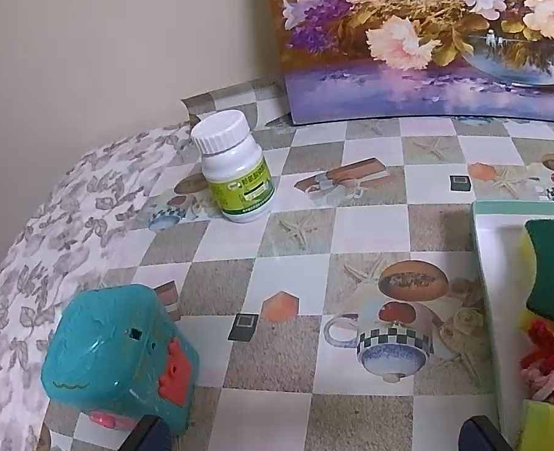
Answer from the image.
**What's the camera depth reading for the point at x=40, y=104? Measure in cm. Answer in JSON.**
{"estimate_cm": 68.8}

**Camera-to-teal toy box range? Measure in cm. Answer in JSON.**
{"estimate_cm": 18.8}

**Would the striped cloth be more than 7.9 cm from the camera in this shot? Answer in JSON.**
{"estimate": null}

